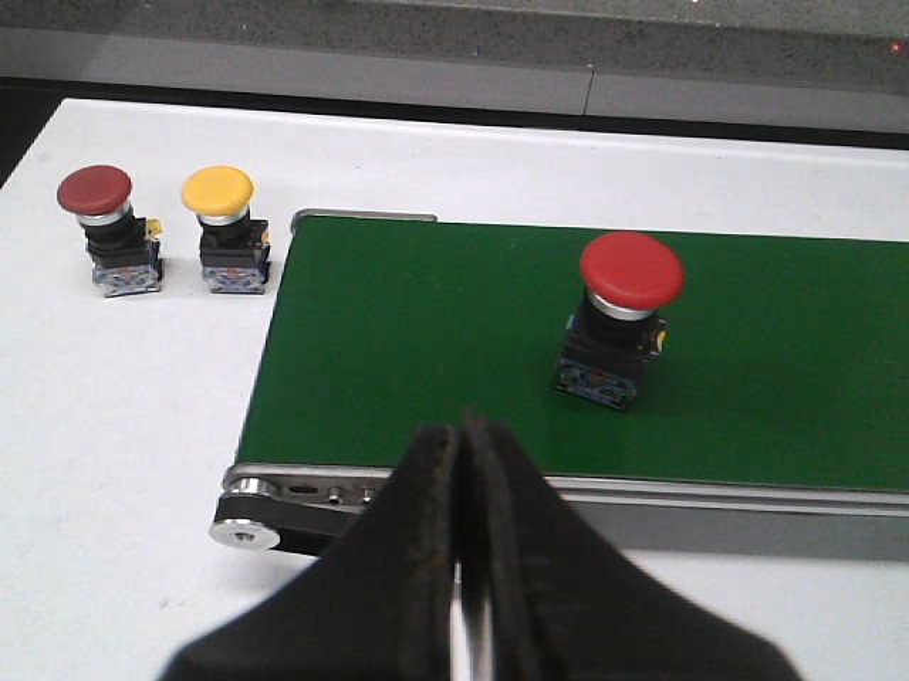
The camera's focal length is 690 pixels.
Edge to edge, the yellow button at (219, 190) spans 37 mm.
